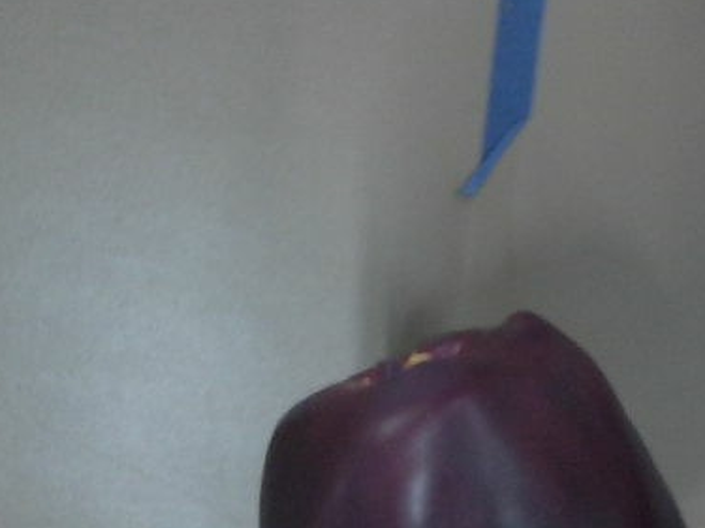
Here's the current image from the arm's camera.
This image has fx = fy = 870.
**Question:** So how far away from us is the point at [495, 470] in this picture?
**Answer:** ~13.1 centimeters

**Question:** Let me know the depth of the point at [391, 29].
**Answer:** ~18.6 centimeters

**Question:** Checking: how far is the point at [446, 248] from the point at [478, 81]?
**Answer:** ~3.7 centimeters

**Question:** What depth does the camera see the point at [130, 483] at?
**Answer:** ~20.7 centimeters

